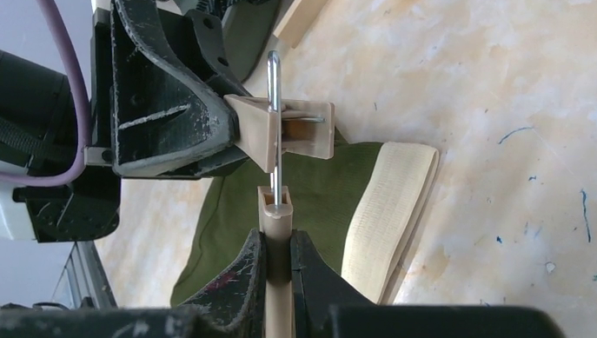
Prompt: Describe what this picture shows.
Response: Two black robot grippers work over a marked, light-coloured surface, with beige pieces in their jaws, a thin metal rod between them and a dark green item with a cream band below.

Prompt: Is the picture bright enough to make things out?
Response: Yes, the scene is well lit and the main objects are easy to see.

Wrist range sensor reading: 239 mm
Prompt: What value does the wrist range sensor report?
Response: The wrist range sensor reports 239 mm.

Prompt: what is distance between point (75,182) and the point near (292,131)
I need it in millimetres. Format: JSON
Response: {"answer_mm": 209}

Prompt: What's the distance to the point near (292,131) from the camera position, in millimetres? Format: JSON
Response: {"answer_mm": 140}

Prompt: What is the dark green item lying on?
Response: A light-coloured, marked surface

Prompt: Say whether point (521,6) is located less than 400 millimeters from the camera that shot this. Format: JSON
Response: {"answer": true}

